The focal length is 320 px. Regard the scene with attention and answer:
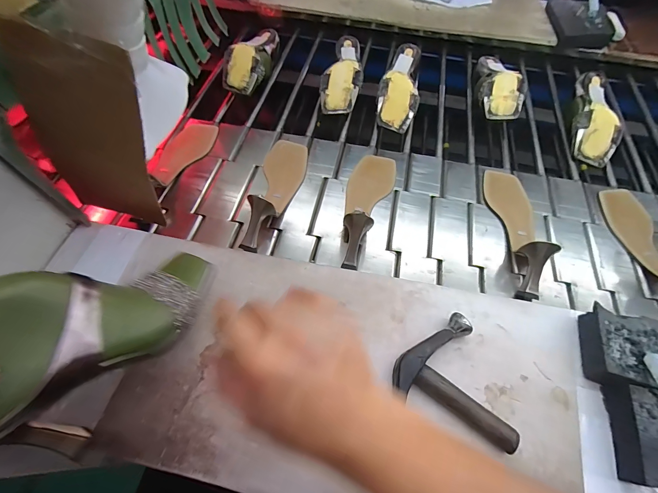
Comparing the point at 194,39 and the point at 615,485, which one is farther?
the point at 194,39

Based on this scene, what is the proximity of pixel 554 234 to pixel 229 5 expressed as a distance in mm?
922

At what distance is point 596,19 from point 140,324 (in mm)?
1112

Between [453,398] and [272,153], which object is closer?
[453,398]

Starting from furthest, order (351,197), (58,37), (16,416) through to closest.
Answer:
(351,197), (58,37), (16,416)

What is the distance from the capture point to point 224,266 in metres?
0.411

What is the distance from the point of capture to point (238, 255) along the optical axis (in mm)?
433

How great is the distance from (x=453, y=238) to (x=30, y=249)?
580mm

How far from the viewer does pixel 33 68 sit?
0.328m

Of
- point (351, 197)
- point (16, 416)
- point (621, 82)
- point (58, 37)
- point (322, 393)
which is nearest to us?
point (322, 393)

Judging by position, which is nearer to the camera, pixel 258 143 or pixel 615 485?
pixel 615 485

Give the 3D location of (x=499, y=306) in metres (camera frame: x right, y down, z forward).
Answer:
(0.215, 0.076, 0.406)

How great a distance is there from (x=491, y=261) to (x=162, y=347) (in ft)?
1.498

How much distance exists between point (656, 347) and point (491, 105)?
47.3 cm

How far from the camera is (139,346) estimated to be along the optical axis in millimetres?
290

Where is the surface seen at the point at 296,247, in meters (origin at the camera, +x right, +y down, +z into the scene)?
(-0.051, 0.001, 0.502)

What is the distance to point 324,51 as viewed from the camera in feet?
2.706

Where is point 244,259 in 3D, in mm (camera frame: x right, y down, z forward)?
(-113, 17, 429)

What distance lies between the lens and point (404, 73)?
659 millimetres

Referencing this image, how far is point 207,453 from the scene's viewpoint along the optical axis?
31.5 centimetres

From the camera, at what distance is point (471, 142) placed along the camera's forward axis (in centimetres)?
64.6

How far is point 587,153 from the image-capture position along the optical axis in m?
0.609

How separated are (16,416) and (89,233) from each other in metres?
0.279
